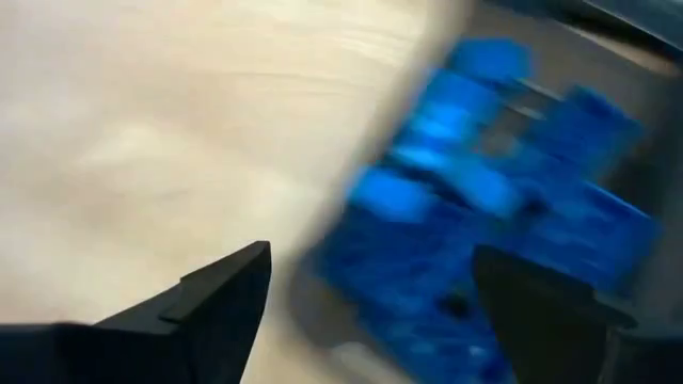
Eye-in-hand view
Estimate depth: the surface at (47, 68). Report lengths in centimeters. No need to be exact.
~24 cm

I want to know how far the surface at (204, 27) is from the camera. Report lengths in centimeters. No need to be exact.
~23 cm

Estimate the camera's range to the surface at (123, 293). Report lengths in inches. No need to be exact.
~9 in

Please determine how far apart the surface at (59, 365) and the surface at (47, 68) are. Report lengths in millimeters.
~296 mm

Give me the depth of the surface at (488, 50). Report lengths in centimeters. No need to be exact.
~18 cm

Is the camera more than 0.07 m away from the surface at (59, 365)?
no

